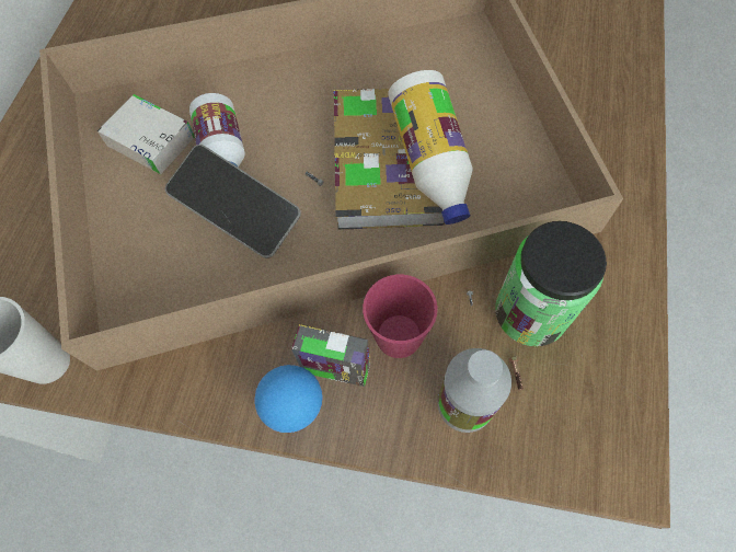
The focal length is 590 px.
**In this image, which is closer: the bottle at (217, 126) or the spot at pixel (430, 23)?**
The bottle at (217, 126)

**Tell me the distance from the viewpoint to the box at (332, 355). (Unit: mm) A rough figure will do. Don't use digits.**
Five hundred sixty millimetres

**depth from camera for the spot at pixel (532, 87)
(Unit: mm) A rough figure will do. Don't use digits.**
Seven hundred sixty-nine millimetres

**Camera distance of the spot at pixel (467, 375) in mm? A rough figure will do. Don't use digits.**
Five hundred five millimetres

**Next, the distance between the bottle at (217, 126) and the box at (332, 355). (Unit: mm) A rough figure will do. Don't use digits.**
Three hundred thirty-one millimetres

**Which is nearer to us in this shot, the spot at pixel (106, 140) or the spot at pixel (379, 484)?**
The spot at pixel (106, 140)

